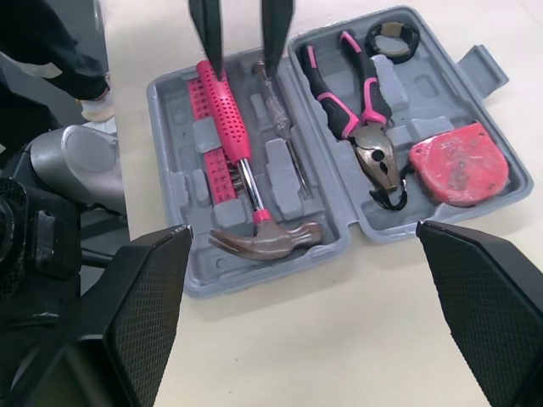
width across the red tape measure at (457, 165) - 0.057 metres
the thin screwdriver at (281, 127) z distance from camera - 0.257 metres
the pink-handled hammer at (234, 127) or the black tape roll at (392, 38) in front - the pink-handled hammer
